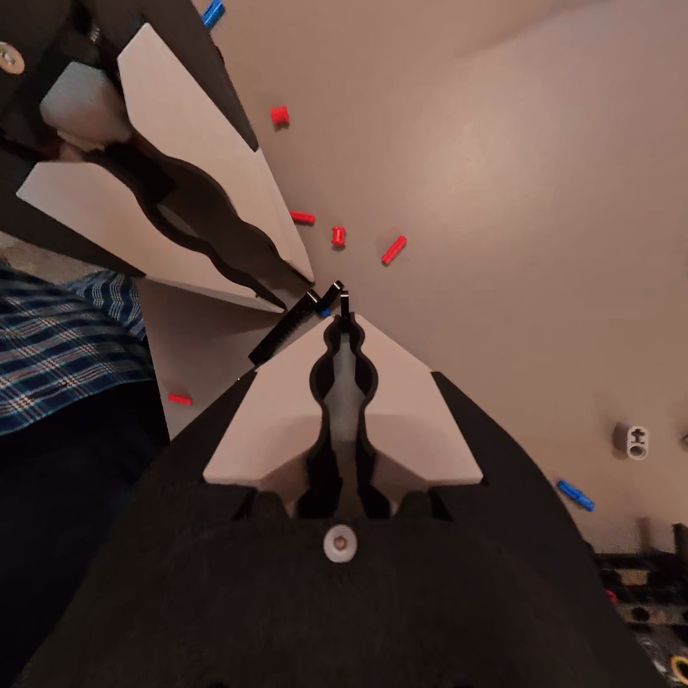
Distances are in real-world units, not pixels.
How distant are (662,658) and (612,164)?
0.198 metres

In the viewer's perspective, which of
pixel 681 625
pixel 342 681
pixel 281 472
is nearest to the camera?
pixel 342 681

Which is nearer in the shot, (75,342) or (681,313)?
(681,313)

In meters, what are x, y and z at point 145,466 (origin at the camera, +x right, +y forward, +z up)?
(-0.150, 0.218, -0.093)

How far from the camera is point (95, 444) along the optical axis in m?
0.200

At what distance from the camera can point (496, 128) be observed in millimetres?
135

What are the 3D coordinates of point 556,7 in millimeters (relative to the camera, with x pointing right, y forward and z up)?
(92, 126, 147)

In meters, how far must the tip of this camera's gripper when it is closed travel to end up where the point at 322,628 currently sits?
0.125

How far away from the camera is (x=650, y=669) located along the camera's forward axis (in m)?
0.041

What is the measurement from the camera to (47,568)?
0.162 metres

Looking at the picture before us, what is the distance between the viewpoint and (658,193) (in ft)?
0.404

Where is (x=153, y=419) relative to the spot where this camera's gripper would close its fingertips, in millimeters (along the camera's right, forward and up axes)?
(-158, 86, -77)

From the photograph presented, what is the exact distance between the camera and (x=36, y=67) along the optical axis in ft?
0.258

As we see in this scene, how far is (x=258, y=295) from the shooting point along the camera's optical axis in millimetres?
141

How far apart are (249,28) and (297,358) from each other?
0.623 feet

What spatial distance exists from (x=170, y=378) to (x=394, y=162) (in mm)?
186

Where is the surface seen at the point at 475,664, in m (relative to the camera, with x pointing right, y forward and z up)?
(0.017, 0.038, -0.042)

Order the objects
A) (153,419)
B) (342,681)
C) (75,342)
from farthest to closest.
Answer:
(153,419) → (75,342) → (342,681)

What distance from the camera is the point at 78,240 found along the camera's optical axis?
105mm

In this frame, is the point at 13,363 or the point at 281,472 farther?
the point at 13,363

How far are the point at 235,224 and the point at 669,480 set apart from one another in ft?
0.828

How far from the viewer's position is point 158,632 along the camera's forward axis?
40mm

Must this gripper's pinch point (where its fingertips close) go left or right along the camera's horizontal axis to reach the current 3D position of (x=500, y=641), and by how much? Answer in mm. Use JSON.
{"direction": "right", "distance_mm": 21}

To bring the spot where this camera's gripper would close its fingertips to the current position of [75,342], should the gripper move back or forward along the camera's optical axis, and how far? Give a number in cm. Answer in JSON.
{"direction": "forward", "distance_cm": 4.5}

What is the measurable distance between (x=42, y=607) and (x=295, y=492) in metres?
0.205

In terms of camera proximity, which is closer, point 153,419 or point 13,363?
point 13,363

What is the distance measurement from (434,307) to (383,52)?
12.9cm
